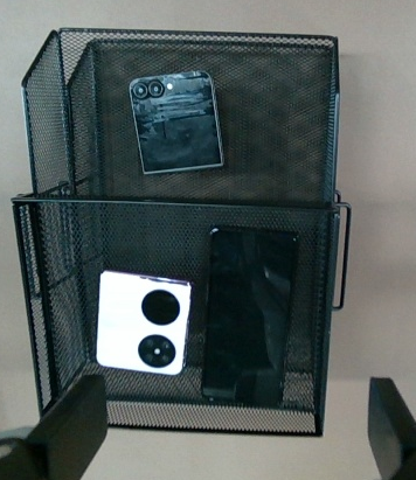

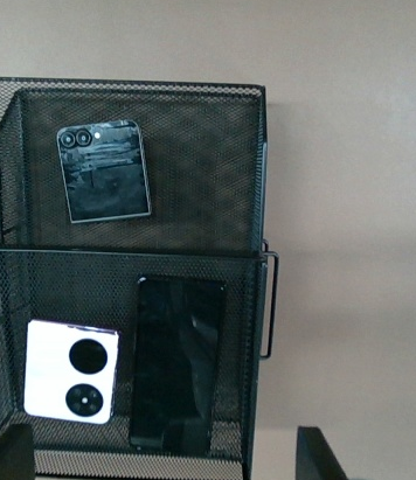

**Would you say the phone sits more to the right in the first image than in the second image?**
Yes

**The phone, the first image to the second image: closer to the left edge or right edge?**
Left edge

